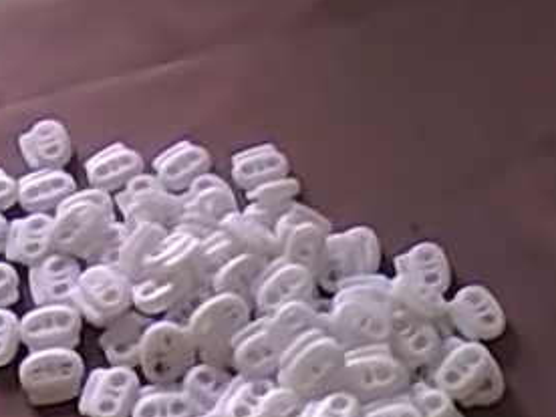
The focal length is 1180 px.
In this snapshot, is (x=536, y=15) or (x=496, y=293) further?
(x=536, y=15)

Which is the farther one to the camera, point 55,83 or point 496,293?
point 55,83

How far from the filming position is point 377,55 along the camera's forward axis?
0.50 m

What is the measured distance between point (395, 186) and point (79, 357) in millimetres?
135

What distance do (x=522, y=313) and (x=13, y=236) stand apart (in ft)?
0.64

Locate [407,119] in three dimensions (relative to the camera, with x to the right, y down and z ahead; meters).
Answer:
(0.052, -0.036, 0.477)

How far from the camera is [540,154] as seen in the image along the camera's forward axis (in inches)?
18.34

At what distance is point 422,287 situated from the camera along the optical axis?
43.0 cm

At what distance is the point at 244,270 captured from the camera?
0.43m

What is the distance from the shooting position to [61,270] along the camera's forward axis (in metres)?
0.45

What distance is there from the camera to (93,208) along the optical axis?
461mm

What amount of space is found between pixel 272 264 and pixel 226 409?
5.6cm

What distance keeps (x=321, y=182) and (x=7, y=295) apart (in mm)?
126

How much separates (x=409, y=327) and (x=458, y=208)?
0.06m

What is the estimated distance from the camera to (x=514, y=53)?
49.0cm

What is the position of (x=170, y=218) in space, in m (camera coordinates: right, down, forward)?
(-0.041, 0.004, 0.457)

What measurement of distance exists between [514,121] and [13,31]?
21.8cm

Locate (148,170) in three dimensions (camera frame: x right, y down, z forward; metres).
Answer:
(-0.051, -0.015, 0.473)

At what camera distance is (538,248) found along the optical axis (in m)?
0.45

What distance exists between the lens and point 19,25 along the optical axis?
52.6 cm

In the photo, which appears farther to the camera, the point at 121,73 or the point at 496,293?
the point at 121,73
